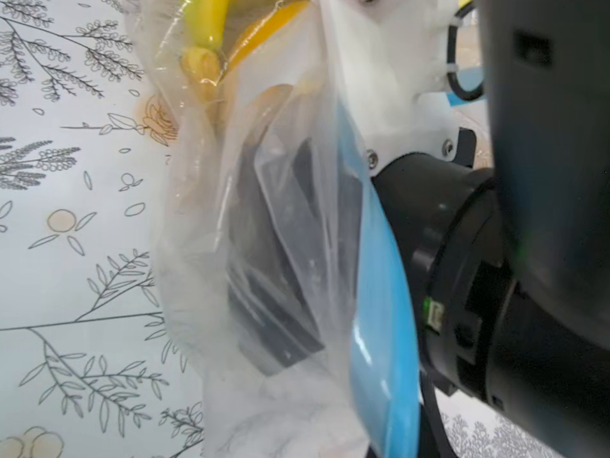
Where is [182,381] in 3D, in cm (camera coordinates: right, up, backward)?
(-4.6, -5.6, -19.4)

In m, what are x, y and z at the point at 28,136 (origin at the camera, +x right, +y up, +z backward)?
(-0.113, 0.038, -0.208)

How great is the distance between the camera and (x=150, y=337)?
0.196m

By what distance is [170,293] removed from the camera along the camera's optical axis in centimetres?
19.7

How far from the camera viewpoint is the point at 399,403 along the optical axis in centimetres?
7.9

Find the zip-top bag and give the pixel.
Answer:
[265, 224]

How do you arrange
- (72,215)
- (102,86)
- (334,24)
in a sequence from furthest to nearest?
1. (102,86)
2. (72,215)
3. (334,24)

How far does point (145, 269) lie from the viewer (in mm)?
204

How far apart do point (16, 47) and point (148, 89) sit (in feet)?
0.176

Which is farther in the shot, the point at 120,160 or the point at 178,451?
the point at 120,160

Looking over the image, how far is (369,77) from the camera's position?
0.122 meters

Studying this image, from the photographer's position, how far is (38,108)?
212 millimetres

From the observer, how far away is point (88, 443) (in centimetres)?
18.1

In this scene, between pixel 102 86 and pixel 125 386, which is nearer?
pixel 125 386

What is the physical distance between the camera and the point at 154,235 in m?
0.208

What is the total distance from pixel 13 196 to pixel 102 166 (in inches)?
1.25

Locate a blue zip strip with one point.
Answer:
(381, 330)

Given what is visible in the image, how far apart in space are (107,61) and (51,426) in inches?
5.85

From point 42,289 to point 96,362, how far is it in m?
0.033
